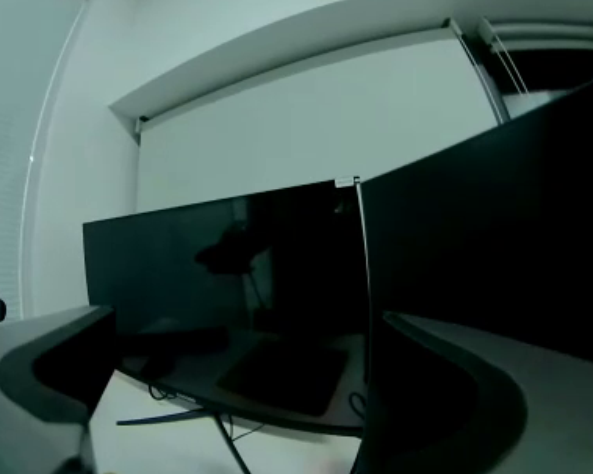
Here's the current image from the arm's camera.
the surface at (161, 118) depth - 793 mm
the surface at (221, 77) ↔ the surface at (44, 149) distance - 675 mm
the surface at (60, 168) distance to camera - 521 mm
less depth (the surface at (221, 77) vs the surface at (179, 283)) - The surface at (179, 283)
camera depth of the surface at (180, 79) - 658 mm
straight-line distance the surface at (161, 118) to the surface at (340, 104) - 713 mm
